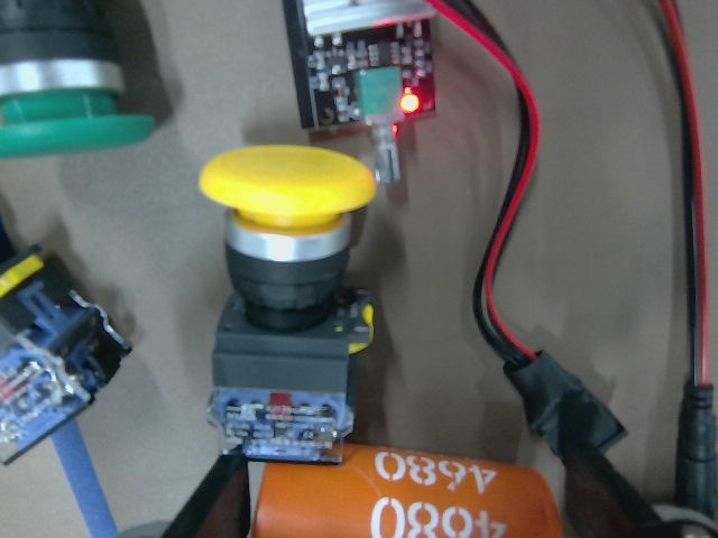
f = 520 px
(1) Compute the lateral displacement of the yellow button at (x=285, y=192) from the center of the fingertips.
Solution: Approximately 1.1 in left.
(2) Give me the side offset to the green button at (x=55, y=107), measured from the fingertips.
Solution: From here, 3.0 in left.
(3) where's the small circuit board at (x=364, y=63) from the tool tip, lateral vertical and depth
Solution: 0.5 in left, 4.4 in up and 0.8 in back.
